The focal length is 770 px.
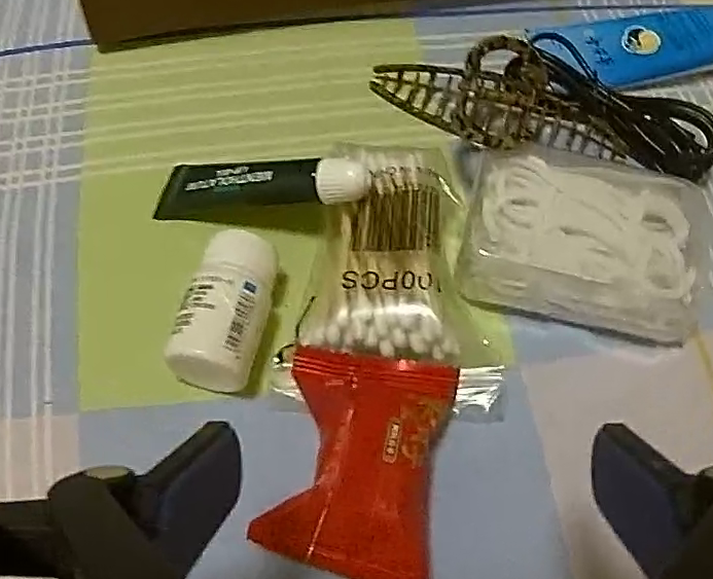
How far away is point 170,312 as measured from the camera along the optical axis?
0.262 meters

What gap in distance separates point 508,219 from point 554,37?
0.102 m

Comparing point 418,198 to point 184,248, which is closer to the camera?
point 418,198

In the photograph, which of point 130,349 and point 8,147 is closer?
point 130,349

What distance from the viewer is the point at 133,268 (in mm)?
270

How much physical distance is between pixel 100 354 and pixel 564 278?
0.159m

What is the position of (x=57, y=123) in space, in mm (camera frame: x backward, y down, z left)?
(-300, -68, 126)

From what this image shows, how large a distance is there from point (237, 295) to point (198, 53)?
13.8 centimetres

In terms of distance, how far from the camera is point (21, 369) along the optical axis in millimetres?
249

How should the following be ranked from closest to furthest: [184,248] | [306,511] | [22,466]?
[306,511] < [22,466] < [184,248]

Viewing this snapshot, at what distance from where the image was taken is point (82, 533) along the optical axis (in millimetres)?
86

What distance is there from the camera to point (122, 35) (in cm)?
31.4

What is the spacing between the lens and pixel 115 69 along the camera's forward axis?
0.315m

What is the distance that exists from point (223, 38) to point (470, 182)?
0.424ft

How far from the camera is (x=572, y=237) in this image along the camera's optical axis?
25.7cm

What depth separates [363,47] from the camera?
0.328 meters

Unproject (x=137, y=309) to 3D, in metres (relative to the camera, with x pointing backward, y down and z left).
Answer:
(-0.262, 0.007, 0.077)

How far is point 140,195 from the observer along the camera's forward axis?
11.24 inches

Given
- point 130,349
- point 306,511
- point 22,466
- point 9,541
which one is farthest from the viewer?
point 130,349

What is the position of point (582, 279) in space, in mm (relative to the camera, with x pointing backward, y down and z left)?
(-249, -3, -75)

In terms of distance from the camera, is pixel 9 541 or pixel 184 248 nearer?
pixel 9 541

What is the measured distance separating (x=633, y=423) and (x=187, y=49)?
239mm

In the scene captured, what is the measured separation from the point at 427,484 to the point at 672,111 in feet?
0.579
